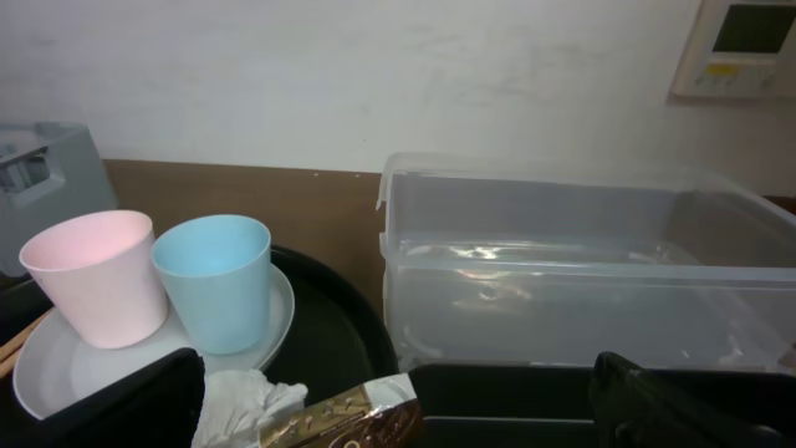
Looking through the wrist camera, the vertical separation between the gripper's forward line and the wrapper at <355, 421> is 98 mm down.
The wrapper at <355, 421> lies at roughly 195 mm from the camera.
Relative to the end effector, the wrapper at <355, 421> falls on the left.
